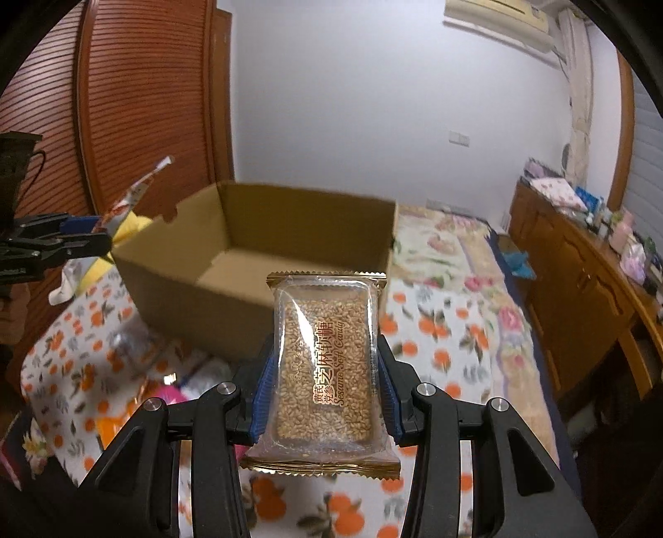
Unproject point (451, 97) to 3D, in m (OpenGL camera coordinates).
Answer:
(0.949, 1.331, -1.398)

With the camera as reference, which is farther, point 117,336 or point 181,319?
point 117,336

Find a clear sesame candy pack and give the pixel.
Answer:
(325,364)

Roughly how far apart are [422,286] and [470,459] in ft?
0.884

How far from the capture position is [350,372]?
0.313 feet

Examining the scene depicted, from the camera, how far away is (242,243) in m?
0.450

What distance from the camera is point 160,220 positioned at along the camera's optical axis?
0.295m

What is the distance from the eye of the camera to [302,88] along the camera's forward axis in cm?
165.0

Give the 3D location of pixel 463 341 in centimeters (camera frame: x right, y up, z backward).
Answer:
(18.4, -8.9, -29.4)

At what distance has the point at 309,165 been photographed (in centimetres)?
206.1

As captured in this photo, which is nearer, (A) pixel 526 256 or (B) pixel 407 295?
(B) pixel 407 295

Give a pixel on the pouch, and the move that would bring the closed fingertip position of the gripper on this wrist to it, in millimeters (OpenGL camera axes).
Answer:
(133, 199), offset (-163, 100, -35)

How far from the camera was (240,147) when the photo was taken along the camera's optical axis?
2.090 meters

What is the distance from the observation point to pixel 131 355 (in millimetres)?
251

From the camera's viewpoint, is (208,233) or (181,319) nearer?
(181,319)

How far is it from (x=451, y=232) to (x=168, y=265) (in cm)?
122.0

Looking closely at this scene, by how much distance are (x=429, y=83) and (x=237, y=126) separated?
1685mm

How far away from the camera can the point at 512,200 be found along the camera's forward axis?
1.675 m

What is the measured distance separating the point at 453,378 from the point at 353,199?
271 millimetres
